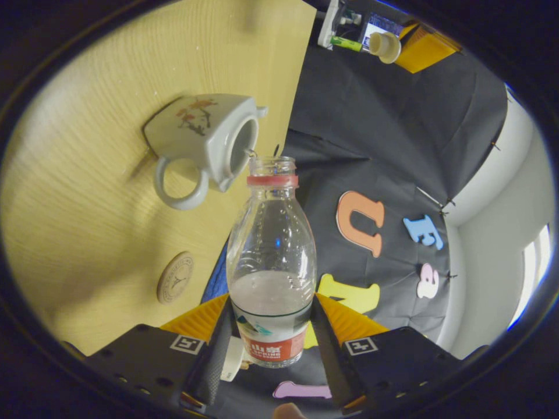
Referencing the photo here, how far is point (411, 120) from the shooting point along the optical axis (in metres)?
0.73

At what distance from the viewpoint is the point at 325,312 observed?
10.1 cm

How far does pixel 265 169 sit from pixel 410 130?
104.4 cm

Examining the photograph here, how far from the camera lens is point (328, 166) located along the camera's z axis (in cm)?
94.6

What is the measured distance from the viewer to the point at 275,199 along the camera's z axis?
10.7 centimetres

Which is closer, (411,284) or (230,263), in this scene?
(230,263)

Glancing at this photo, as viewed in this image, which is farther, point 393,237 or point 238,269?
point 393,237

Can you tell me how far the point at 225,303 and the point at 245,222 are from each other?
0.07m

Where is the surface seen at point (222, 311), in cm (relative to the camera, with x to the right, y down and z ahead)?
(-3.7, 7.5, 10.1)

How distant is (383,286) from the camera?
66.9 centimetres

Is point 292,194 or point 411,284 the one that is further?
point 411,284

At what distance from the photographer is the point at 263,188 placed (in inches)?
4.15

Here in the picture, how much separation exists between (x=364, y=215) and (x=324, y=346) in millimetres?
854

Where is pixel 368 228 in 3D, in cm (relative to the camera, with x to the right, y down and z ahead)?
(42.4, 10.2, 80.5)

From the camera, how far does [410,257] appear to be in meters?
0.79

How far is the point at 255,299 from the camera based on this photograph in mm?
99

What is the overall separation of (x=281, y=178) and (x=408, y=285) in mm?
993
